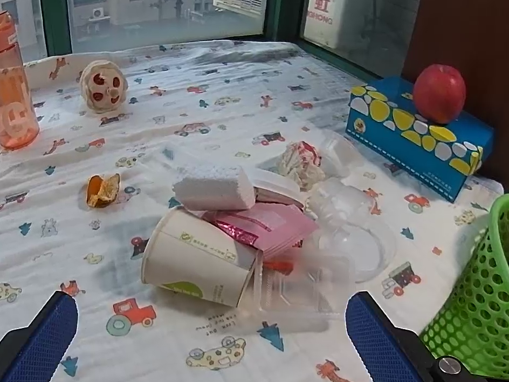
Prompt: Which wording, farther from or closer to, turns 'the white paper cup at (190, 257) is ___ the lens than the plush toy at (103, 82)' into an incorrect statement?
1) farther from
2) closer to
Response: 1) farther from

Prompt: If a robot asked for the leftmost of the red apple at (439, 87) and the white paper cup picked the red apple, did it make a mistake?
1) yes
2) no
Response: 1) yes

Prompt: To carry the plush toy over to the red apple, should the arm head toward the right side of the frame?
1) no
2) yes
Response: 2) yes

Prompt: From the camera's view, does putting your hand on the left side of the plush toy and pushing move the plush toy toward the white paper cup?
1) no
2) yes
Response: 2) yes

